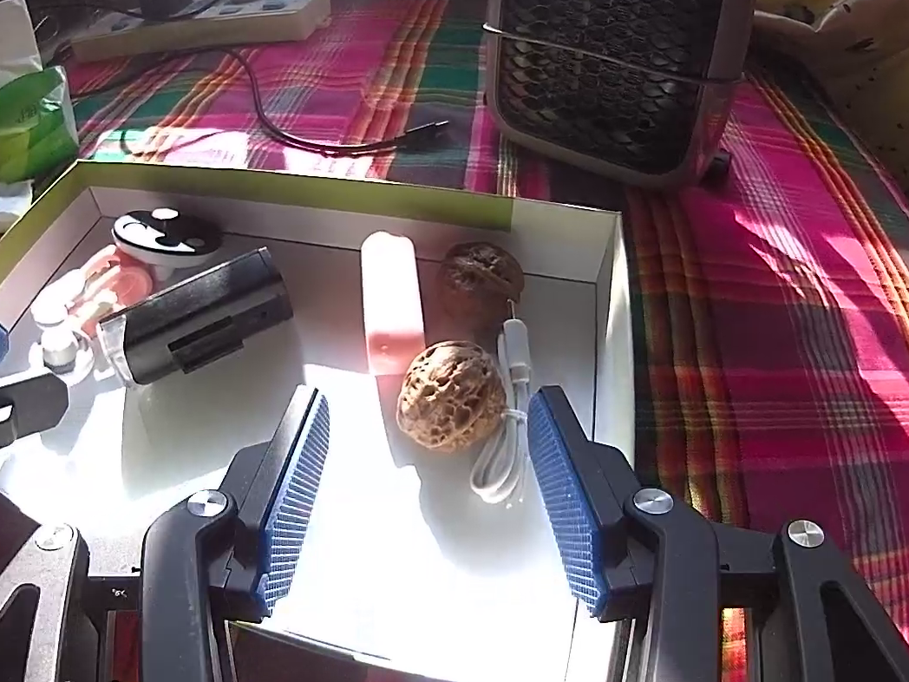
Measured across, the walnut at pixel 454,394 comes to 29 millimeters.
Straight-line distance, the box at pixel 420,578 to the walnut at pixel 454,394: 52 millimeters.
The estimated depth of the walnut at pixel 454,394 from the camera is 137 millimeters.
